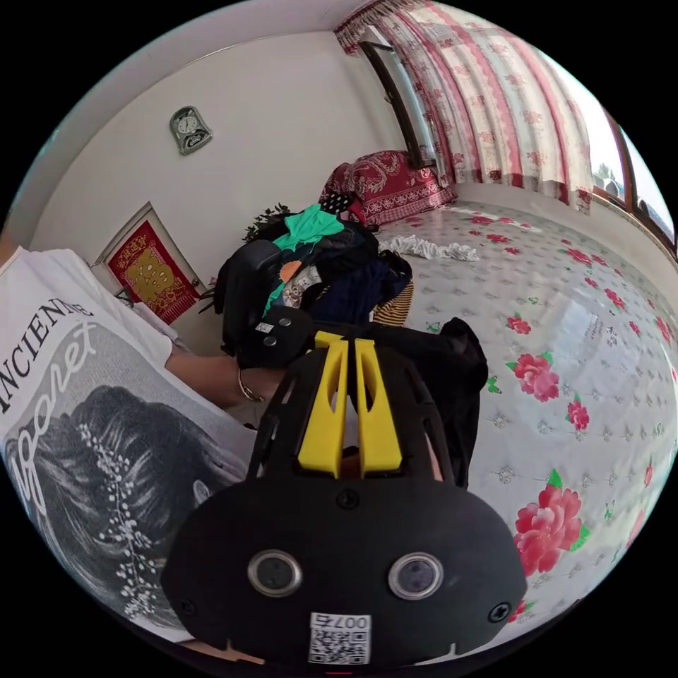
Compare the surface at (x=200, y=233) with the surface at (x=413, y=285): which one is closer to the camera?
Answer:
the surface at (x=413, y=285)
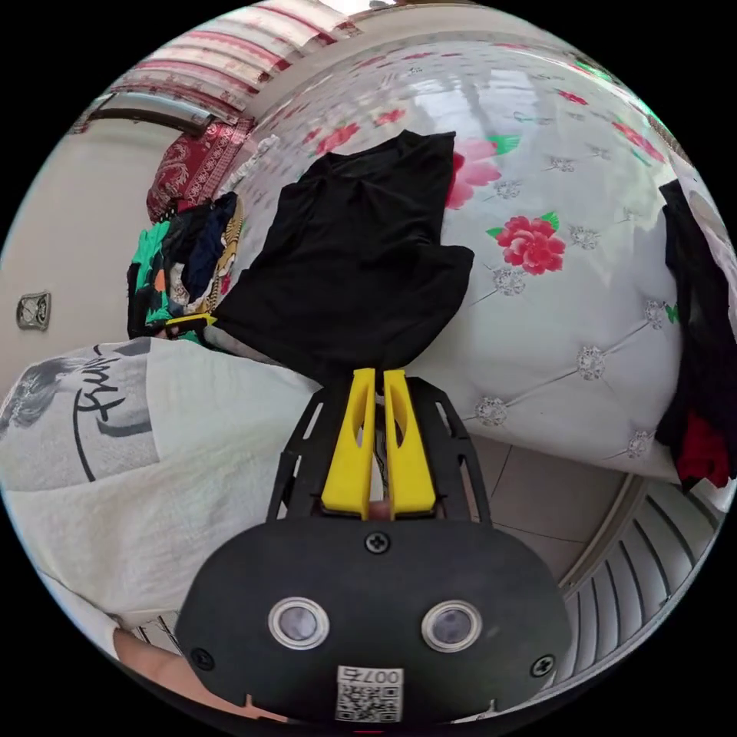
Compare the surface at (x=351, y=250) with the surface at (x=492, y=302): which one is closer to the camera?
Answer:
the surface at (x=492, y=302)
